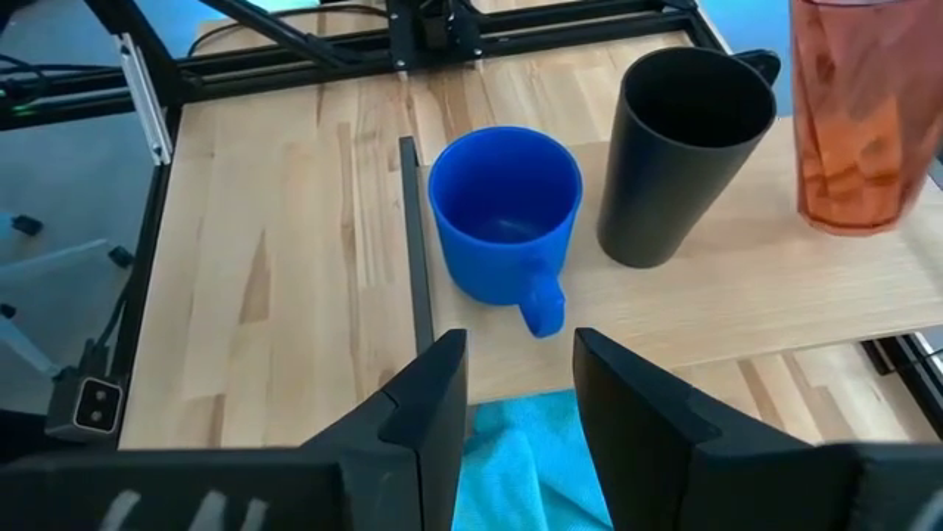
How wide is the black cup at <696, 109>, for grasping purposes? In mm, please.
67 millimetres.

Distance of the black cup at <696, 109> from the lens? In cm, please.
27.8 centimetres.

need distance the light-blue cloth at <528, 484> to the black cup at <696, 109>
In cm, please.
29.1 centimetres.

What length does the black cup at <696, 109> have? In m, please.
0.127 metres.

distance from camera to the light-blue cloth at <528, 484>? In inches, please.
14.6 inches.

